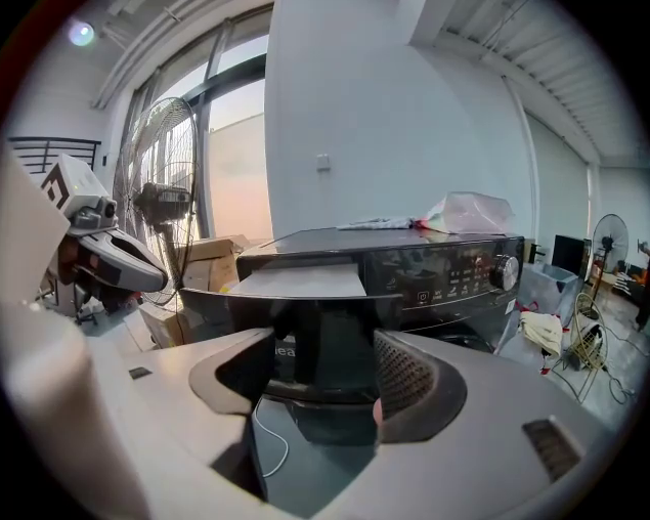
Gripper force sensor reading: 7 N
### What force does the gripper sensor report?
The gripper sensor reports a force of 7 N.

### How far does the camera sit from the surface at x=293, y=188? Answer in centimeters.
93.1

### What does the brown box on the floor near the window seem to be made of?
Cardboard

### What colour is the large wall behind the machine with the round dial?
The wall is white.

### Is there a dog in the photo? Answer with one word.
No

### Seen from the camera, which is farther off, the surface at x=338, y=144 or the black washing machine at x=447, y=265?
surface at x=338, y=144

